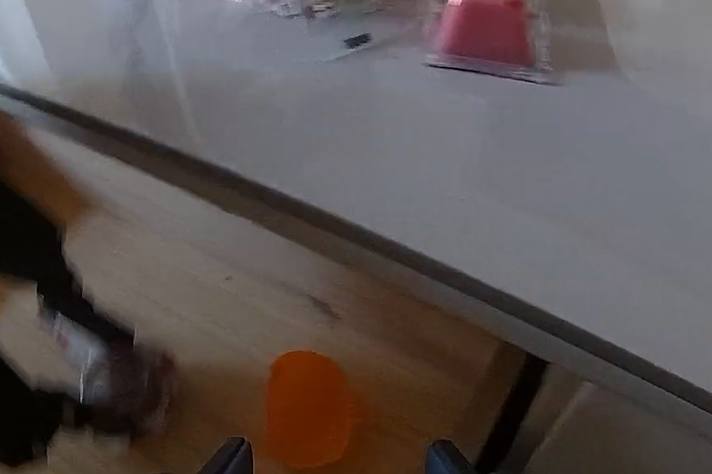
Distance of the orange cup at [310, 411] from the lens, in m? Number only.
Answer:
0.281
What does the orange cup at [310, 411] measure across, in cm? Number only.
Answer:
4.3
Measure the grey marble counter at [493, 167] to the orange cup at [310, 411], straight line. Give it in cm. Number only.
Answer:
16.5
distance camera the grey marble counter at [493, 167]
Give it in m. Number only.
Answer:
0.147
